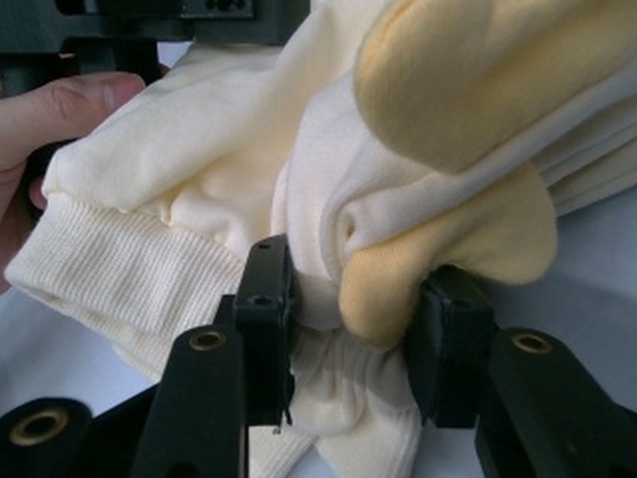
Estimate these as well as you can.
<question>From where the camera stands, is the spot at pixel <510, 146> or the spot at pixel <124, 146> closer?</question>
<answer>the spot at pixel <510, 146></answer>
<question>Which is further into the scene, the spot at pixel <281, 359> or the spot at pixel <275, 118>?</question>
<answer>the spot at pixel <275, 118></answer>
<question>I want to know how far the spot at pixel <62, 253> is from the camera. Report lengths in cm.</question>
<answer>9 cm</answer>
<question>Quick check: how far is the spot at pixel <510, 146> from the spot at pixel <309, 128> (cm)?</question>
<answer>4 cm</answer>
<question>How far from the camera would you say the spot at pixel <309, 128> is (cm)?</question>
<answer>9 cm</answer>
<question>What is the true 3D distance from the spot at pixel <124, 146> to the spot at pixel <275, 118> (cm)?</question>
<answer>3 cm</answer>
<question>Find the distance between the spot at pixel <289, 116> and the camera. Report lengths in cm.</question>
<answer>10 cm</answer>
